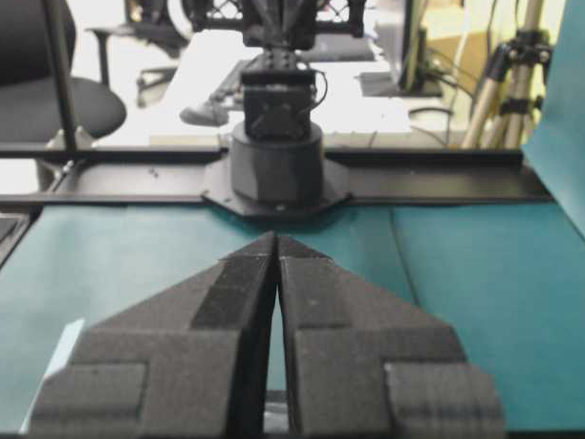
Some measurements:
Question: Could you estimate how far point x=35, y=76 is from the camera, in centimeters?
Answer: Looks like 178.6 cm.

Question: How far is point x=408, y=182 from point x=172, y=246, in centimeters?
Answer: roughly 30.4 cm

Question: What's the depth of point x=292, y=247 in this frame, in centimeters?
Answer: Somewhere near 14.0 cm.

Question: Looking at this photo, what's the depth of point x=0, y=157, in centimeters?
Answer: Roughly 81.6 cm.

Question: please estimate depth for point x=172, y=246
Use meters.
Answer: About 0.642 m from the camera.

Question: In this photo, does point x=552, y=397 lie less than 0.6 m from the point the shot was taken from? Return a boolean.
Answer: true

